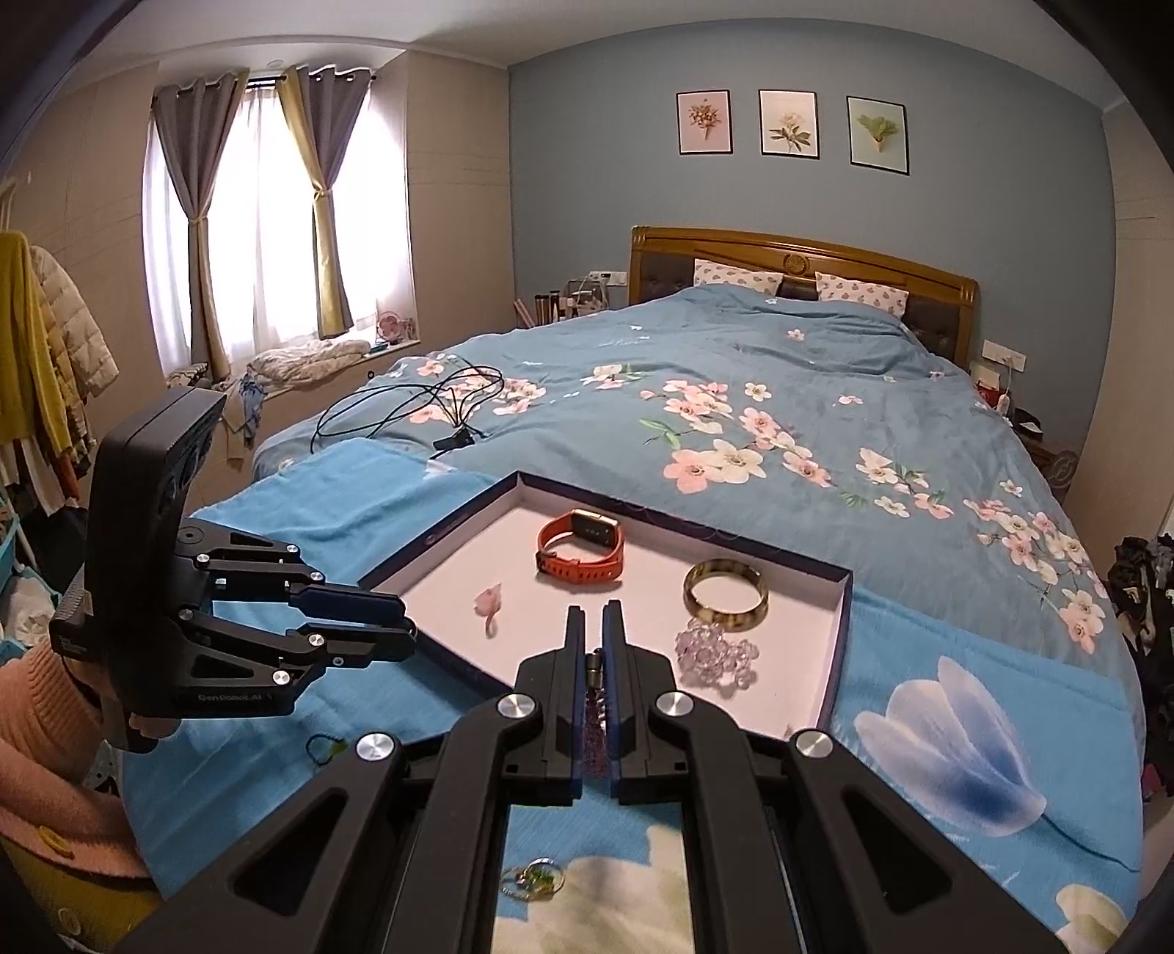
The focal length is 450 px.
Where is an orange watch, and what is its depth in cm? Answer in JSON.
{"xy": [585, 525], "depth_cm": 36.0}
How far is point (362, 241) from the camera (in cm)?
204.3
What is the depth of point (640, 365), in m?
0.942
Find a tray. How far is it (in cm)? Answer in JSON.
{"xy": [483, 544], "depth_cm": 36.7}
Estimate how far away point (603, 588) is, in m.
0.320
